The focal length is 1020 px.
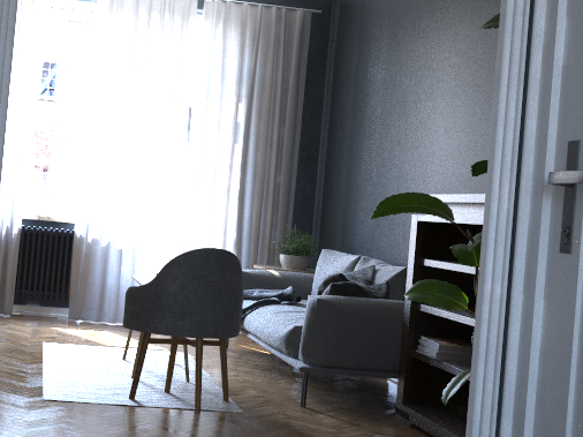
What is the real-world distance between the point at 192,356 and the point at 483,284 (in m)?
5.02

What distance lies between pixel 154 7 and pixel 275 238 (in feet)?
7.20

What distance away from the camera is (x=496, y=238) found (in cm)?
210

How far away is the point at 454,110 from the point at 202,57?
119 inches

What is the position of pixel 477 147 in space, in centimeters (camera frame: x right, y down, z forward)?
(102, -40, 580)

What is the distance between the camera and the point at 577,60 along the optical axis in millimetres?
1972

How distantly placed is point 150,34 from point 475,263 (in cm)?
573

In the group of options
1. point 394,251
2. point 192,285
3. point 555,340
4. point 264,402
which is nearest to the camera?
point 555,340

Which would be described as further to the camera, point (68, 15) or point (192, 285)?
point (68, 15)

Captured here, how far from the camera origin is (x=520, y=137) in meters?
2.08

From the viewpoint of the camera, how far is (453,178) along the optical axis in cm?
609

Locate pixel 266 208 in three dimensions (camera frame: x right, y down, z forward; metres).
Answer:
(-0.21, -0.09, 8.68)

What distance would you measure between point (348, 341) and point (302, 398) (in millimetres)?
391

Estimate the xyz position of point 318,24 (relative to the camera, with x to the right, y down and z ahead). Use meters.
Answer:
(0.23, -1.69, 8.96)

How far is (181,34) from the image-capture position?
27.7ft

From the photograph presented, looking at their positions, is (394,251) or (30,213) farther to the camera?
(30,213)

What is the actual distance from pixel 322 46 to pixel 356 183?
1656mm

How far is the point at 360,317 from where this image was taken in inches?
216

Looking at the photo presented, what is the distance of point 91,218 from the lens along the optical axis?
829cm

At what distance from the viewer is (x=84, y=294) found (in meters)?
8.34

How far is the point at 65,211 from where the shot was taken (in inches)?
340

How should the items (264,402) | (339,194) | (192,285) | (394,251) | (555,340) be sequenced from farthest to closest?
1. (339,194)
2. (394,251)
3. (264,402)
4. (192,285)
5. (555,340)

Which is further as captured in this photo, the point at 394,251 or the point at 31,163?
the point at 31,163
